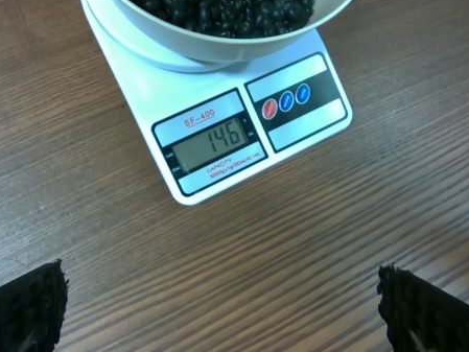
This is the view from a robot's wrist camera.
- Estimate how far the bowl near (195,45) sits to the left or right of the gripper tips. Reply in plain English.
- To line the gripper up with the bowl near (195,45), it needs to move 18 mm left.
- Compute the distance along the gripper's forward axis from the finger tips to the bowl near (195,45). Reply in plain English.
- Measured along the approach axis, the fingertips are short of the bowl near (195,45) by 112 mm.
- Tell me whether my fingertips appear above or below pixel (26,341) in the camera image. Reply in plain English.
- The fingertips appear above pixel (26,341) in the camera image.
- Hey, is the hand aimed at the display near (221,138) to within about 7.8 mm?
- no
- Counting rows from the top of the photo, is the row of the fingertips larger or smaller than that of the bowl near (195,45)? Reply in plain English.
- The row number is larger for the fingertips.
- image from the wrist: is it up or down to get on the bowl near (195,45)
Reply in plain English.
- In the gripper's camera frame, the direction toward the bowl near (195,45) is up.
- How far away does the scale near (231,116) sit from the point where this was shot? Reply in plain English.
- The range from the camera to the scale near (231,116) is 242 mm.
